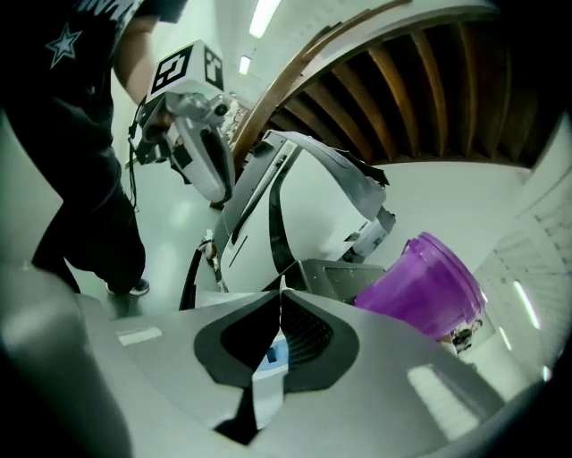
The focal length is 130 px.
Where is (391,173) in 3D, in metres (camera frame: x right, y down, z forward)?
(1.190, -0.581, 1.214)

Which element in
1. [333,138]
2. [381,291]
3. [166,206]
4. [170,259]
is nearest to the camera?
[381,291]

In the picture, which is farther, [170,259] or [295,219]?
[170,259]

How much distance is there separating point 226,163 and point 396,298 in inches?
11.59

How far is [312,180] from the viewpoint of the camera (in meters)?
0.416

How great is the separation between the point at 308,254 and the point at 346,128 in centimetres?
128.4

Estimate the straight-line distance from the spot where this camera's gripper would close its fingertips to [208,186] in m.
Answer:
0.125

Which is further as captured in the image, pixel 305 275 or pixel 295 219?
pixel 295 219

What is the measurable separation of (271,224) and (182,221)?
1095mm

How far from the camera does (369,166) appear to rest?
461mm

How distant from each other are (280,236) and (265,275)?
169 millimetres

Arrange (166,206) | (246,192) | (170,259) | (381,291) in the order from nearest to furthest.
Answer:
(381,291)
(246,192)
(170,259)
(166,206)

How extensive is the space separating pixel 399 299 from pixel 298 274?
152 millimetres

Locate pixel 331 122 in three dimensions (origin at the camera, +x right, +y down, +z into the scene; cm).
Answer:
(44.2, -98.5, 106.7)

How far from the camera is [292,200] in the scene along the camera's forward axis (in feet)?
1.511

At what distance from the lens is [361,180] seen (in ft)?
1.253

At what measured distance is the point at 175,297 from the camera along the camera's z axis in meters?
0.659

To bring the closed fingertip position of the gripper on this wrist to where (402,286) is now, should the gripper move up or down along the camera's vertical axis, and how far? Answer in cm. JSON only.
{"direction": "down", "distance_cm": 3.2}

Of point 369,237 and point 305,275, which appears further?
point 369,237

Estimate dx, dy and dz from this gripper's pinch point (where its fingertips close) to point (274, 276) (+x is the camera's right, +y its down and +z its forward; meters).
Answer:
(-0.031, 0.142, 0.384)

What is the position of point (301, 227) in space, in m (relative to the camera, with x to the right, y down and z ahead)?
(0.056, 0.008, 0.449)

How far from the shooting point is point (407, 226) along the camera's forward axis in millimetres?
1073

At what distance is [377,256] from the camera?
126.1cm

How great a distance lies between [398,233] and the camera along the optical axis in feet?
3.717

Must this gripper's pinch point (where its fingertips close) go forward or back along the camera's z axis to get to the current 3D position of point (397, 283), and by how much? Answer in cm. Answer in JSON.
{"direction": "forward", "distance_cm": 4.7}

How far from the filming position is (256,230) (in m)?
0.549

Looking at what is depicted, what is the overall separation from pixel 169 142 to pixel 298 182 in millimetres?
383
